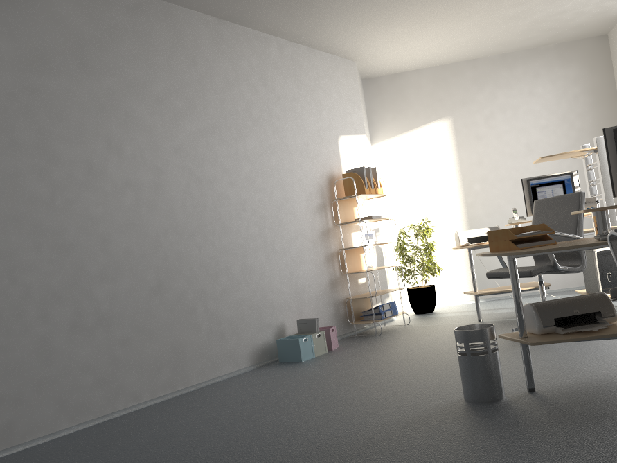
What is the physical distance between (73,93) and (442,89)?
16.0 ft

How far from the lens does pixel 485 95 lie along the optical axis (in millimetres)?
7566

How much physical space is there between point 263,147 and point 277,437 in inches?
123

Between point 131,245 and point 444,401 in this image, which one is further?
point 131,245

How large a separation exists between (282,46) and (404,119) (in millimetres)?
2319

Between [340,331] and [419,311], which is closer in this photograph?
[340,331]

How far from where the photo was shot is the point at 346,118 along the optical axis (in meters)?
6.75

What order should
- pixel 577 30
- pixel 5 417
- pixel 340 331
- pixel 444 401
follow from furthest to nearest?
pixel 577 30, pixel 340 331, pixel 5 417, pixel 444 401

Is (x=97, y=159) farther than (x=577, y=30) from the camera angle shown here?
No

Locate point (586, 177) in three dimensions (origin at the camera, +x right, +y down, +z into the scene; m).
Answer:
(2.76, -0.54, 6.05)

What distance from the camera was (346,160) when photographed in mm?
6634

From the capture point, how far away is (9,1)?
384 cm

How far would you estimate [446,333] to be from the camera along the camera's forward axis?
17.9 feet

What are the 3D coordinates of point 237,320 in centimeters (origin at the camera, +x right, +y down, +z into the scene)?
(-57, 72, 501)

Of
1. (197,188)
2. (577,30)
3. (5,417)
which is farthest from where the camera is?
(577,30)

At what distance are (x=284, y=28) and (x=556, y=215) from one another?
2.97m

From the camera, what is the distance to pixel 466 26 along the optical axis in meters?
6.38

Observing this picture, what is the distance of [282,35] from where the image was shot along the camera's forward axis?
594 cm

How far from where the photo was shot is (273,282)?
5422 millimetres

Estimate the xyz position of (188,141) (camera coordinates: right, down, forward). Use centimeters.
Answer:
(-94, -70, 485)

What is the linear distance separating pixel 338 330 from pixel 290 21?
298cm

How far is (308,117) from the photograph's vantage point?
6.18 meters

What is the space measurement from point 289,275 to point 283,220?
0.51 meters
